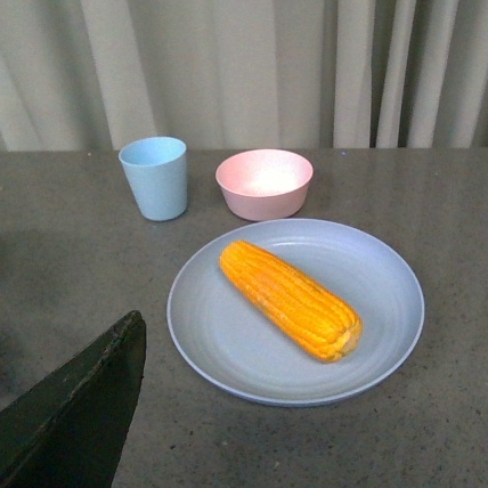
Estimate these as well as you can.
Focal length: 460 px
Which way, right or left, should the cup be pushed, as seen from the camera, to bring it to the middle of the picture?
right
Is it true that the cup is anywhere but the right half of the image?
yes
